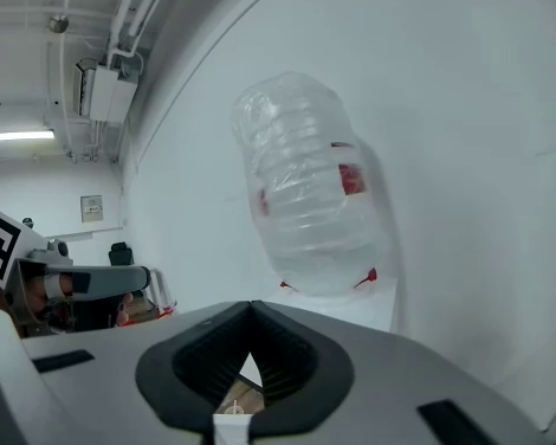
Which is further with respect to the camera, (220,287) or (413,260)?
(220,287)

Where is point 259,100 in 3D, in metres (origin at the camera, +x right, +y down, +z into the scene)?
(-0.032, -0.251, 0.319)

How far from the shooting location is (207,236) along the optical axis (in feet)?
3.245

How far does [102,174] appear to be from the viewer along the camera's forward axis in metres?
2.715

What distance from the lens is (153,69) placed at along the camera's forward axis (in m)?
1.430

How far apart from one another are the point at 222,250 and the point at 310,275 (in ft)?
2.150

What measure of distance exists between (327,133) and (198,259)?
3.552 ft

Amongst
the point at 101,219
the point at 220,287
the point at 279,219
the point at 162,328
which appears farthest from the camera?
the point at 101,219

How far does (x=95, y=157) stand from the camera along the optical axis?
98.72 inches

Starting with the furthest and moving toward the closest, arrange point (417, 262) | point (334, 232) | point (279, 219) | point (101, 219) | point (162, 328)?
1. point (101, 219)
2. point (417, 262)
3. point (279, 219)
4. point (334, 232)
5. point (162, 328)

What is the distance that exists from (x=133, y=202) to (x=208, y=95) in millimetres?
2477

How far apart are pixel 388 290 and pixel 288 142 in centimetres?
38.2

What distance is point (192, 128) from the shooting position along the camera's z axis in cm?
98.3

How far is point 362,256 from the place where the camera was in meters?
0.334

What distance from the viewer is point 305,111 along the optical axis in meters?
0.307

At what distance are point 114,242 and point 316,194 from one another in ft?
14.630

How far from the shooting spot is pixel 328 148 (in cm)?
31.0

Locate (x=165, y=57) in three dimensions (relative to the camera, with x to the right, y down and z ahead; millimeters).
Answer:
(-1141, -1752, 1213)

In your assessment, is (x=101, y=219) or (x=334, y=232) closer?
(x=334, y=232)

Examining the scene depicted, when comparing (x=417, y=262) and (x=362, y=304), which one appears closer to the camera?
(x=362, y=304)

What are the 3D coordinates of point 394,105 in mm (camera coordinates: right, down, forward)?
(323, -304, 390)

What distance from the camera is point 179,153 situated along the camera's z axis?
112.2 centimetres

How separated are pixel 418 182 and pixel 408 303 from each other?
32.6 cm
